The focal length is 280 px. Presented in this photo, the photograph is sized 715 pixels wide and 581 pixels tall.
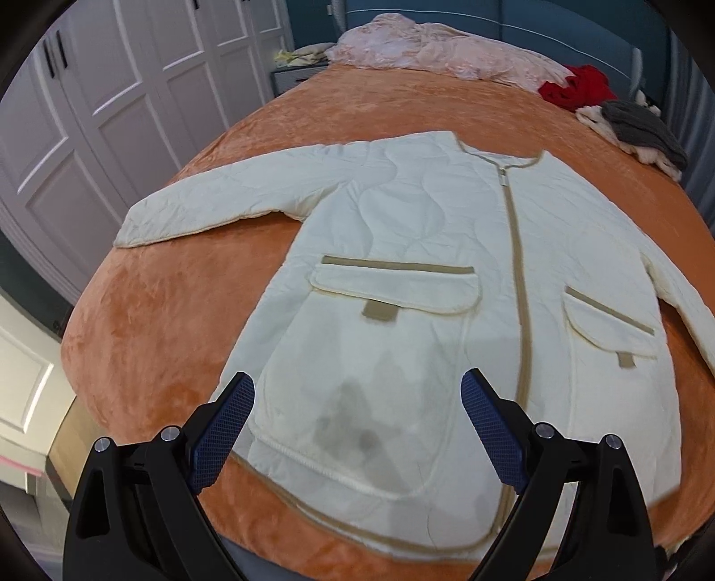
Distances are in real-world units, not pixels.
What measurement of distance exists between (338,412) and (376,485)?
0.062m

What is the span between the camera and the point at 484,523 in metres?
0.137

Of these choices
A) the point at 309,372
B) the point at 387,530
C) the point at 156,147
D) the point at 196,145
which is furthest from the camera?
the point at 196,145

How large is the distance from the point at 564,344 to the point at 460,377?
0.115 meters

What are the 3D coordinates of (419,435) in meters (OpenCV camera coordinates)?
(0.043, 0.098, 0.181)

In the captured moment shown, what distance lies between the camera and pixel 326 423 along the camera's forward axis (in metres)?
0.189

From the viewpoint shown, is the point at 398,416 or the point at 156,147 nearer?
the point at 398,416

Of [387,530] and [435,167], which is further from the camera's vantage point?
[435,167]

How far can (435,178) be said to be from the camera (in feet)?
1.153

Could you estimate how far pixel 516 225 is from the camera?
300 millimetres

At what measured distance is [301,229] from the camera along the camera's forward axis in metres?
0.312

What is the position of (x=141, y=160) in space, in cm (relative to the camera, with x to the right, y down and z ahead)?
(-91.1, -58.3, 78.0)

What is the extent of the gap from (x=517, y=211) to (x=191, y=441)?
1.290 ft

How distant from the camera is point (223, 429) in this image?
0.267ft

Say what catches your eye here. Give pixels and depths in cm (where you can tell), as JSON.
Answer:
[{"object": "orange bedspread", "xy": [156, 313], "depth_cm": 28.4}, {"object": "cream quilted jacket", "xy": [438, 250], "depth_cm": 28.2}, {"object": "pink quilt", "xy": [438, 48]}]

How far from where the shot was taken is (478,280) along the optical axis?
0.843ft

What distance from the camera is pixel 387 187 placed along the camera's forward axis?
0.340 meters
